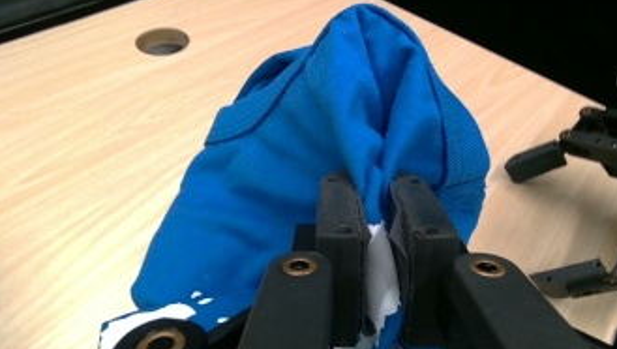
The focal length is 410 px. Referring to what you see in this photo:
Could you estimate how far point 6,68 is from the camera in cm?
36.8

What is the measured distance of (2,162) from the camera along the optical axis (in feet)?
0.978

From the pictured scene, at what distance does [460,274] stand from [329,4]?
474mm

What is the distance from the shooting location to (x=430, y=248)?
7.6 cm

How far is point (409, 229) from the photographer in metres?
0.081

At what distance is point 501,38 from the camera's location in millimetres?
680

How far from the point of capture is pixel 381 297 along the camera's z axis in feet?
0.278

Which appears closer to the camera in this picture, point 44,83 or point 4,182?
point 4,182

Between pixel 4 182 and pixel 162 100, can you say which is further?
pixel 162 100

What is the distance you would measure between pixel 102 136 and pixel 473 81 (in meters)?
0.340

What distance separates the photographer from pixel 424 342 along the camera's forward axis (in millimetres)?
81

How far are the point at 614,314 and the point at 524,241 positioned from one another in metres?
0.068

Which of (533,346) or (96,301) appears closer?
(533,346)

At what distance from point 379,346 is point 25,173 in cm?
29.8

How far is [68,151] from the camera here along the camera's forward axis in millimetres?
308

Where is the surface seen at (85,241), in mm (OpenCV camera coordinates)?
(-137, 41, 259)

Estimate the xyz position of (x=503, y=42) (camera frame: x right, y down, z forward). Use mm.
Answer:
(335, -227, 679)
